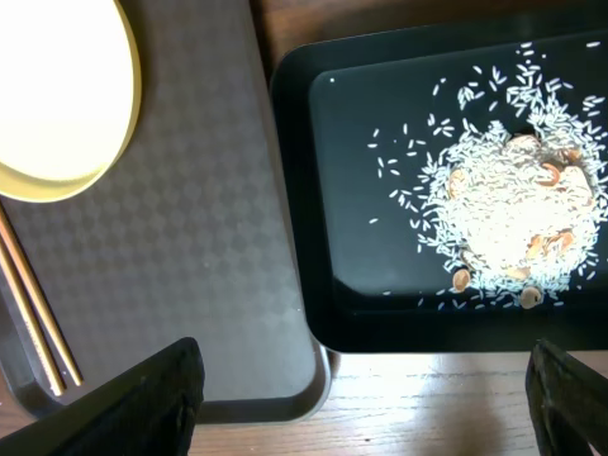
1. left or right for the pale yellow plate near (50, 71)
left
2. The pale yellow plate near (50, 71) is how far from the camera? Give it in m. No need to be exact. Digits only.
0.29
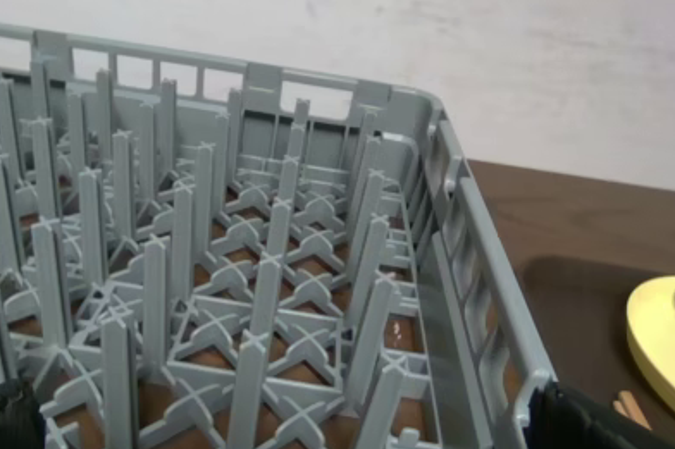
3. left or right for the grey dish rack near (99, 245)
left
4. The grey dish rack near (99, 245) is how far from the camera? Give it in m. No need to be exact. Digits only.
0.33
